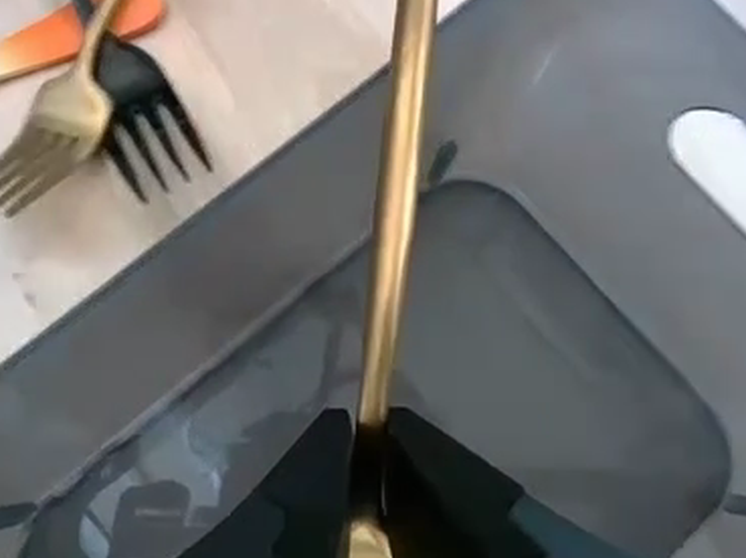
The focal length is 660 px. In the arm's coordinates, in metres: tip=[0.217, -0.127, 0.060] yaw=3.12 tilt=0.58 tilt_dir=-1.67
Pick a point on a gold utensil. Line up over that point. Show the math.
Gold utensil: at (59, 140)
Spot straight below the gripper: (326, 449)
Offset right in the image ~ -0.077 m
Offset up in the image ~ 0.087 m
Image right, in the arm's axes = (cos(yaw), sin(yaw)) = (cos(3.12), sin(3.12)) = (-1.000, 0.022)
Image up, in the arm's axes = (-sin(yaw), cos(yaw)) = (-0.022, -1.000)
Move = offset right * image right + offset up * image up = -0.077 * (-1.000, 0.022) + 0.087 * (-0.022, -1.000) = (0.075, -0.089) m
Target = tip + move = (0.217, -0.127) + (0.075, -0.089) = (0.292, -0.216) m
Length of the move = sqrt(0.075**2 + (-0.089)**2) = 0.116 m
Lined up to begin with (within 0.02 m)? 0.116 >= 0.02, so no
